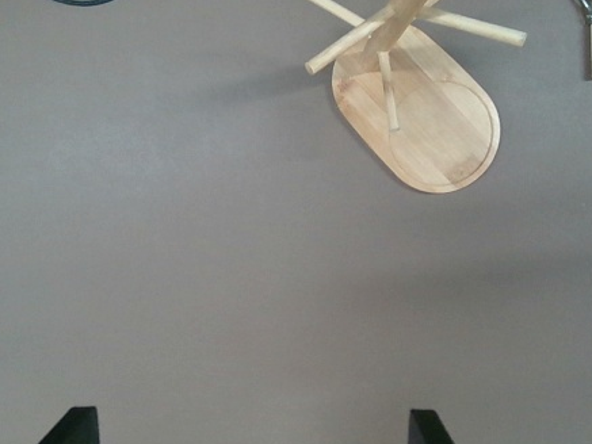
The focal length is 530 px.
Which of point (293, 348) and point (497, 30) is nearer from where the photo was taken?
point (497, 30)

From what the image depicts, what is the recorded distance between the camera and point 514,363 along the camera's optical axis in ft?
2.14

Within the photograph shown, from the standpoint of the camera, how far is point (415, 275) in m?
0.64

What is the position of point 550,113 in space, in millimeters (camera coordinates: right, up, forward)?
(296, 127, 619)

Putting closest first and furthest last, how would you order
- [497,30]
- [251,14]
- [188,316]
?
[497,30] → [251,14] → [188,316]

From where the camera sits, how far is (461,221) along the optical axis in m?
0.64

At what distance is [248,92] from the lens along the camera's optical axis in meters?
0.63

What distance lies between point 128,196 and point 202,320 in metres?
0.18

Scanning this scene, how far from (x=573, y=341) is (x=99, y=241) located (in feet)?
1.98

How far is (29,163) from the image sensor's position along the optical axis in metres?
0.64

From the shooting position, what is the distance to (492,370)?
2.147 ft

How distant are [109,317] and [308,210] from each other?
11.33 inches

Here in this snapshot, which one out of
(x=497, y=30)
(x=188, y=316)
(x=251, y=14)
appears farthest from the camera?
(x=188, y=316)

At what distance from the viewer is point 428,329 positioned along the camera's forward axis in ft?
2.13

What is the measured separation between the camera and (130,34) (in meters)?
0.62

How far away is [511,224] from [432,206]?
0.318 ft

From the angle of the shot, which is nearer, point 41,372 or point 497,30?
point 497,30

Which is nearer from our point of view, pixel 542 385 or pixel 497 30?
pixel 497 30

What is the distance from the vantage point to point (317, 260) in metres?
0.65

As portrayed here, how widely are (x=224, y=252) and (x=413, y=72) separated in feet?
1.01

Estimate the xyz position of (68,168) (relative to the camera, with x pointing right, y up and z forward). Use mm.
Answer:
(-280, 65, 641)

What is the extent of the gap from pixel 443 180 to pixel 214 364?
36.3cm

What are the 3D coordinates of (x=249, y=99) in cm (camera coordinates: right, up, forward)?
(-5.5, 14.5, 62.7)
